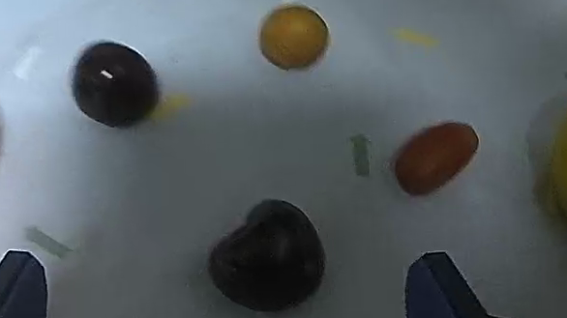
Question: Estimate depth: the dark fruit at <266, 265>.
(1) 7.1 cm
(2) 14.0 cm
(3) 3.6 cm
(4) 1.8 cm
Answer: (2) 14.0 cm

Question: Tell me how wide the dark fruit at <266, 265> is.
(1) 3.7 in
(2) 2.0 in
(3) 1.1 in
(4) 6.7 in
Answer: (3) 1.1 in

